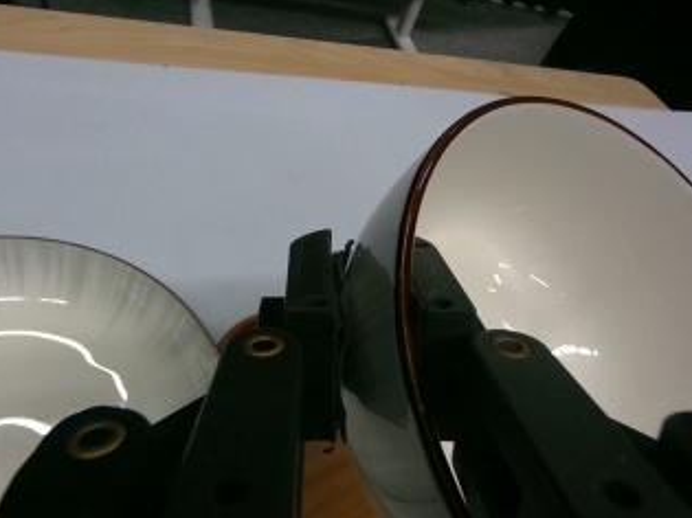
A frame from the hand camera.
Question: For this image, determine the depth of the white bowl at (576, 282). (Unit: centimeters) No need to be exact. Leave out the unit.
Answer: 18

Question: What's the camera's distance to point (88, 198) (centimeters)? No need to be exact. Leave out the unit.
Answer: 26

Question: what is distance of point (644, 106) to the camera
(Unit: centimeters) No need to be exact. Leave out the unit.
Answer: 59

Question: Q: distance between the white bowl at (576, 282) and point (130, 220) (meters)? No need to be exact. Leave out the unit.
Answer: 0.22

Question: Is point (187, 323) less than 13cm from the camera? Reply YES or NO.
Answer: NO.

